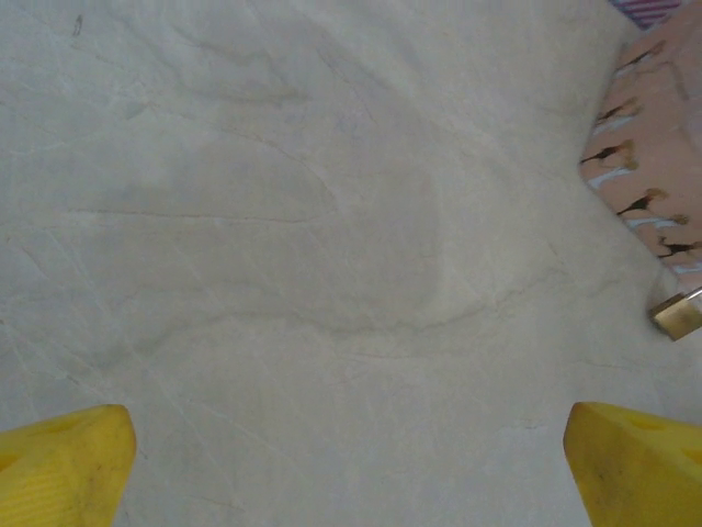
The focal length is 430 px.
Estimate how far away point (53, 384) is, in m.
0.157
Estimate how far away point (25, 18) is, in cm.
17.5
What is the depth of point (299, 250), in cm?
20.9
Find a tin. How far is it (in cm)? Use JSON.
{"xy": [653, 132], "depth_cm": 27.3}
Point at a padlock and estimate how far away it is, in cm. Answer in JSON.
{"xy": [680, 313], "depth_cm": 31.1}
